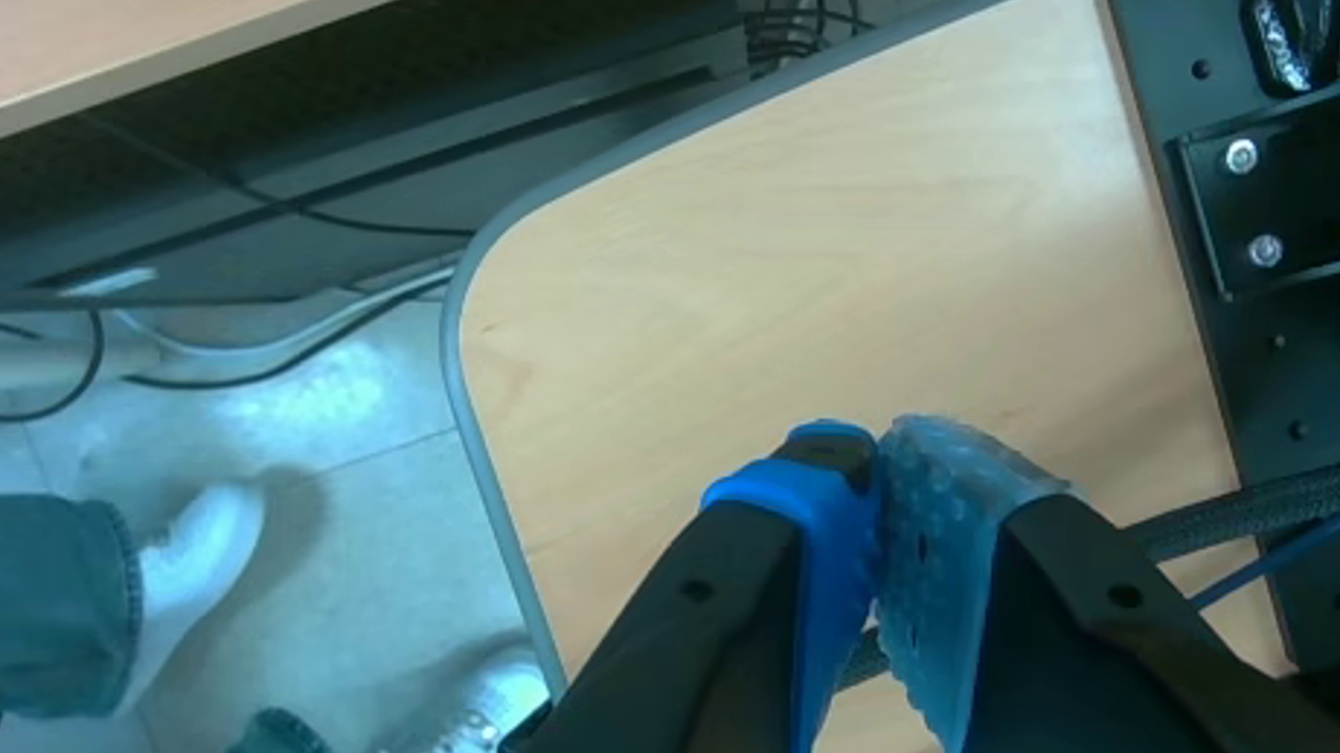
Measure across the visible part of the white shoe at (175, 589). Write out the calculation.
Actual size ≈ 7.2 cm
Opposite edges: (140, 560), (204, 614)
Apparent size = √((204 - 140)² + (614 - 560)²) = 84 px
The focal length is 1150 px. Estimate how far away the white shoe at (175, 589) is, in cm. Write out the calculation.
Distance from the camera = focal length × actual size / apparent size = 1150 × 7.2 / 84 = 98.6 cm
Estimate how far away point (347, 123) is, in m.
0.530
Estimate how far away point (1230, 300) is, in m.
0.361
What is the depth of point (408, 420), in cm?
110.0
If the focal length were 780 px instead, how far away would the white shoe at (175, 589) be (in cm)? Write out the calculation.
Distance from the camera = focal length × actual size / apparent size = 780 × 7.2 / 84 = 66.9 cm
